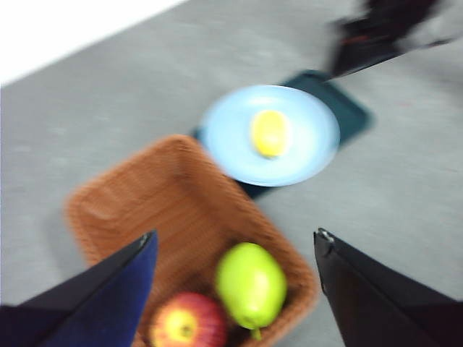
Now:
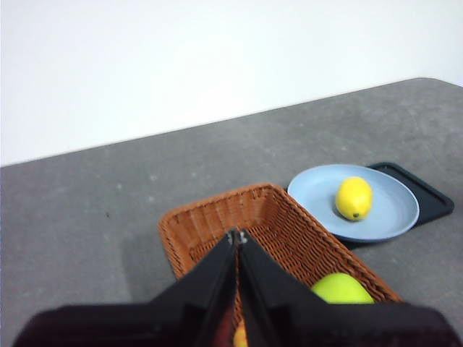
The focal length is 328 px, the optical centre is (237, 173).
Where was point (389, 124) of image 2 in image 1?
[317, 8]
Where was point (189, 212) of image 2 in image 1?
[101, 188]
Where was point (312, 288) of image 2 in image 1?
[223, 263]
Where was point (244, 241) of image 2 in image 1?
on the gripper
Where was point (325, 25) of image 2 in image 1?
out of view
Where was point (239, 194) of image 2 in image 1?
[153, 155]
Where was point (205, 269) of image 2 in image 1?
on the gripper
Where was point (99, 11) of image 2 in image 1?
out of view
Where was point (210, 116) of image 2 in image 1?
[110, 26]
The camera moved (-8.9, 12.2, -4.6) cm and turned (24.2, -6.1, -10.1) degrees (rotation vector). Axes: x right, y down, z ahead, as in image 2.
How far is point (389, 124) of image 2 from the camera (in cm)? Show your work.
In image 1: (317, 8)
Lens distortion: small
Without the rotation = (317, 8) rotated by (-24.2, 6.1, 10.1) degrees = (360, 173)
Disparity in y = 173 - 124 = 49 px
Pixels from centre = 173 - 173 = 0 px
Depth = (focal length * move down - pixels from centre * move ahead) / disparity = (328 * 12.2 - 0 * (-4.6)) / 49 = (4001.6 - 0) / 49 = 4001.6 / 49 = 81.7 cm
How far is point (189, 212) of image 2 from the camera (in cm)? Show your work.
In image 1: (101, 188)
Lens distortion: small
Without the rotation = (101, 188) rotated by (-24.2, 6.1, 10.1) degrees = (116, 310)
Disparity in y = 310 - 212 = 98 px
Pixels from centre = 310 - 173 = 137 px
Depth = (focal length * move down - pixels from centre * move ahead) / disparity = (328 * 12.2 - 137 * (-4.6)) / 98 = (4001.6 - (-630.2)) / 98 = 4631.8 / 98 = 47.3 cm
